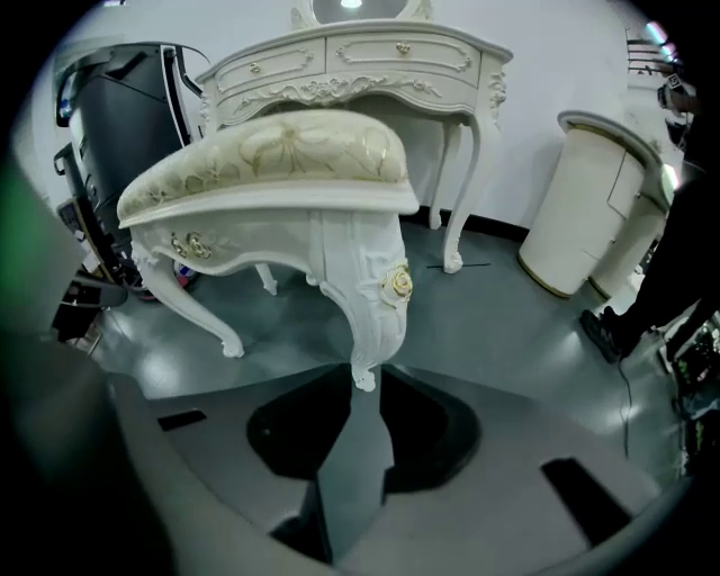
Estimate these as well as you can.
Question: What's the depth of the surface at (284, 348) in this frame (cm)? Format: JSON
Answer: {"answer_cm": 44}

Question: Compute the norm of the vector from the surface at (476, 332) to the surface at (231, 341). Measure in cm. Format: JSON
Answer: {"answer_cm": 71}

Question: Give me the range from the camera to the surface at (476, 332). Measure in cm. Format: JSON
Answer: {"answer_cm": 47}

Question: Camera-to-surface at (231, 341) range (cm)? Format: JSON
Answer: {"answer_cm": 36}

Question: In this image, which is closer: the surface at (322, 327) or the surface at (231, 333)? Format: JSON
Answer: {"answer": "surface at (231, 333)"}

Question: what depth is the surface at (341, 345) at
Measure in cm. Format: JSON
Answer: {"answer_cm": 45}

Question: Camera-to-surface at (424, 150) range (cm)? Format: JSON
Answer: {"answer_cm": 61}

